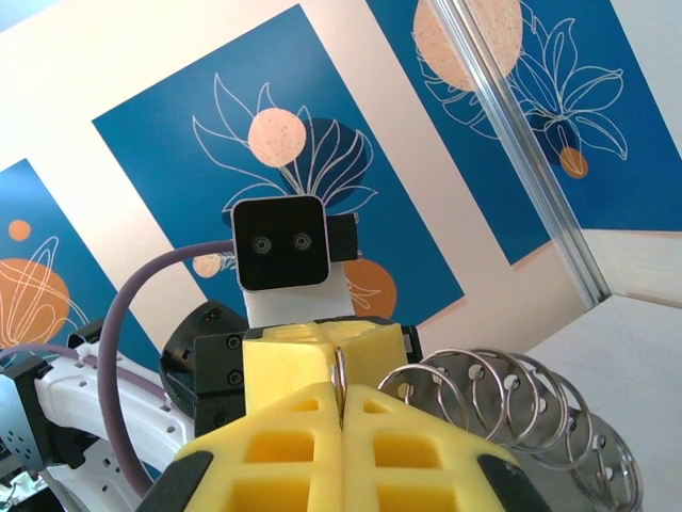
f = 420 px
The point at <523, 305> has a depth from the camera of 82.6 cm.
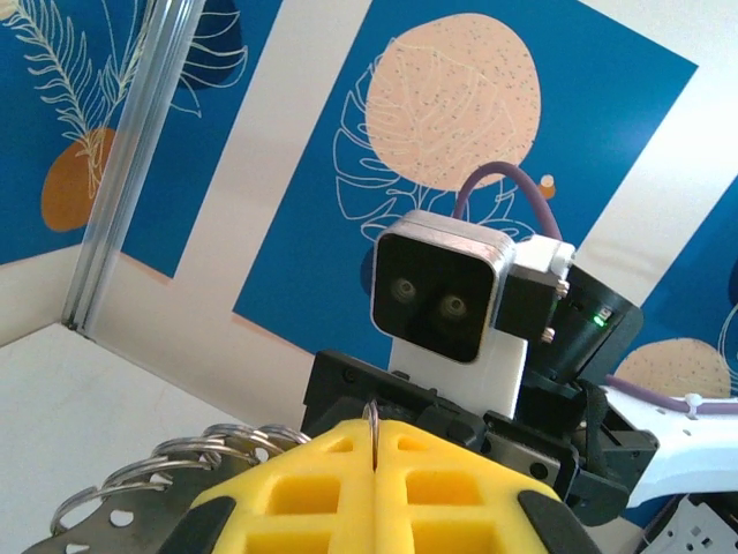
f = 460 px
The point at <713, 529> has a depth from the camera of 38.0 cm.
